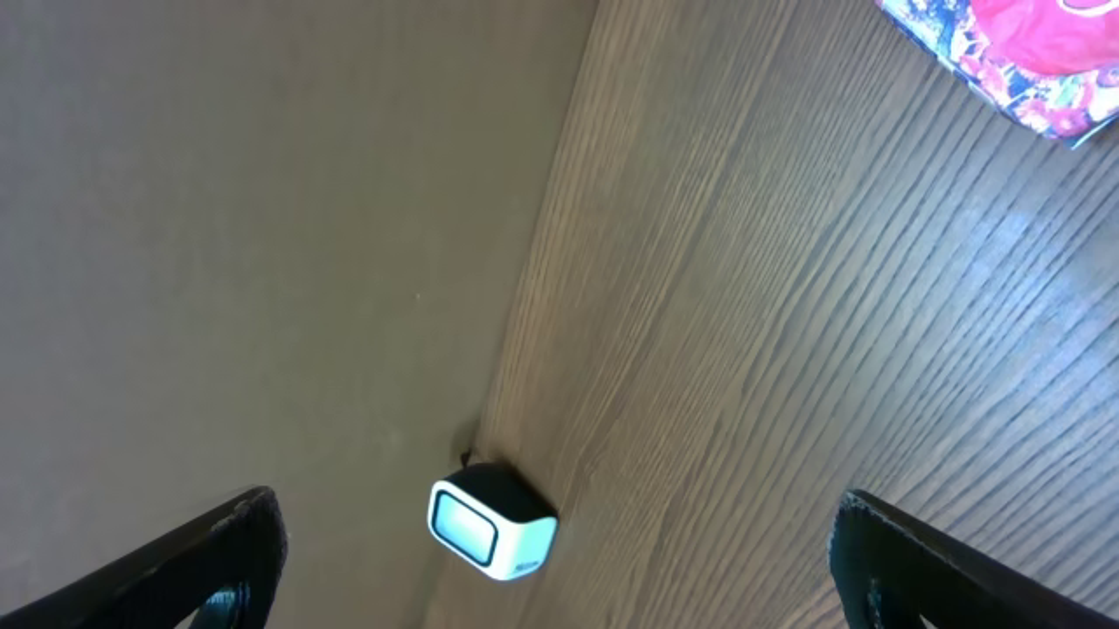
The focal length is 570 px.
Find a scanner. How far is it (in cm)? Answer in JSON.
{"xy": [495, 521], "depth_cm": 58.3}
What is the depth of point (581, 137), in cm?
50.1
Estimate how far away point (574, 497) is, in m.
0.586
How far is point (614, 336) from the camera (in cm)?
50.9
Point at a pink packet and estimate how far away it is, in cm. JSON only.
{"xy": [1032, 53], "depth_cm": 23.4}
